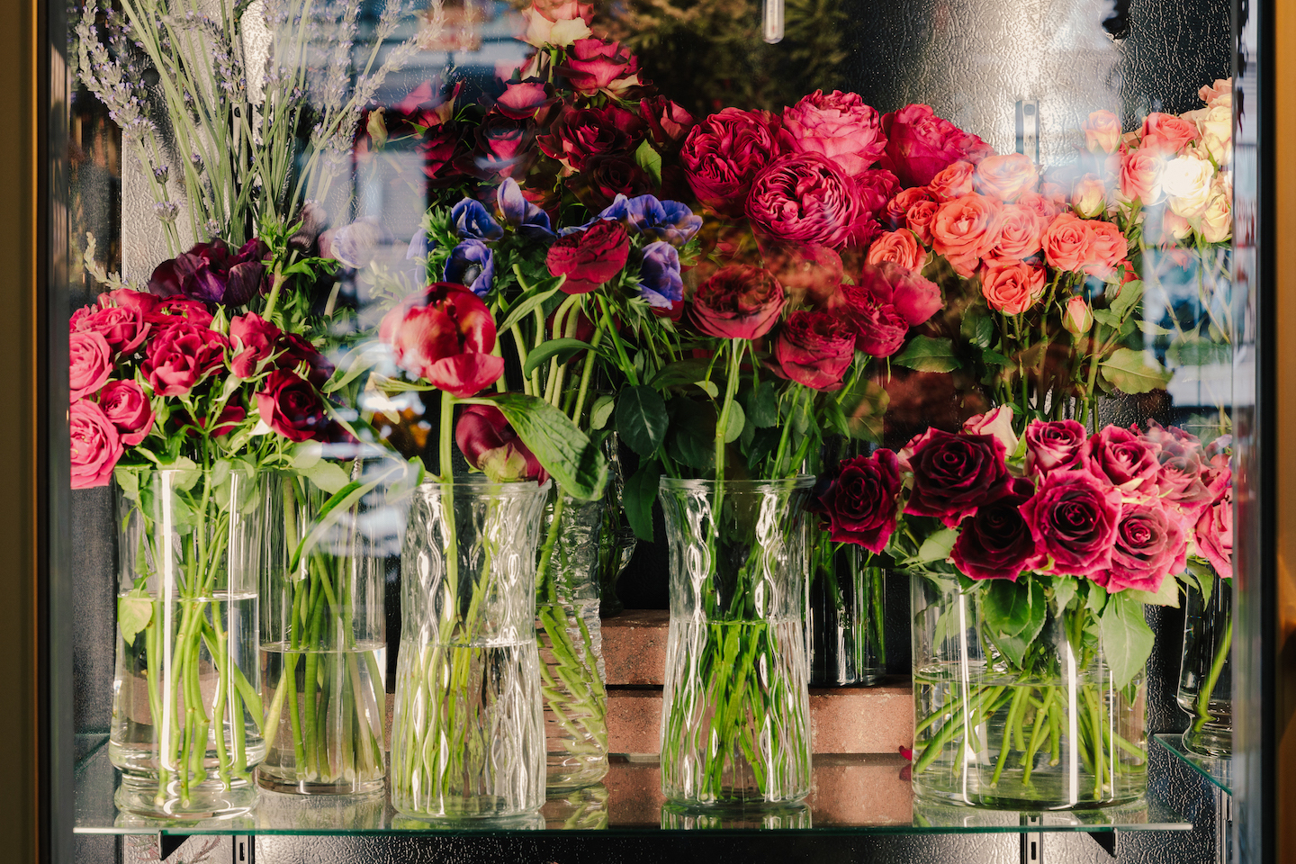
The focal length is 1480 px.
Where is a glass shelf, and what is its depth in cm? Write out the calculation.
Pixel: (635, 805)
Edges: (76, 805), (1187, 822)
Span in pixels = √((1187 - 76)² + (822 - 805)²) = 1111 px
Actual span ≈ 81.4 cm
Distance = focal length · actual span / span in pixels = 1480 · 81.4 / 1111 = 108.4 cm
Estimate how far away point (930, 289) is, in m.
1.144
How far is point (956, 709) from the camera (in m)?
1.115
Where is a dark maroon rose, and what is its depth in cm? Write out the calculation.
Pixel: (925, 145)
Edges: (886, 141), (993, 150)
Span in pixels = √((993 - 886)² + (150 - 141)²) = 107 px
Actual span ≈ 8.4 cm
Distance = focal length · actual span / span in pixels = 1480 · 8.4 / 107 = 116.2 cm
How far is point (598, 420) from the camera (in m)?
1.114
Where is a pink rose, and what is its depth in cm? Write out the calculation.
Pixel: (836, 130)
Edges: (783, 109), (883, 149)
Span in pixels = √((883 - 783)² + (149 - 109)²) = 108 px
Actual span ≈ 8.4 cm
Distance = focal length · actual span / span in pixels = 1480 · 8.4 / 108 = 115.1 cm
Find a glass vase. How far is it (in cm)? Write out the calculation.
Pixel: (188, 643)
Edges: (185, 816), (191, 472)
Span in pixels = √((191 - 185)² + (816 - 472)²) = 344 px
Actual span ≈ 25.4 cm
Distance = focal length · actual span / span in pixels = 1480 · 25.4 / 344 = 109.3 cm
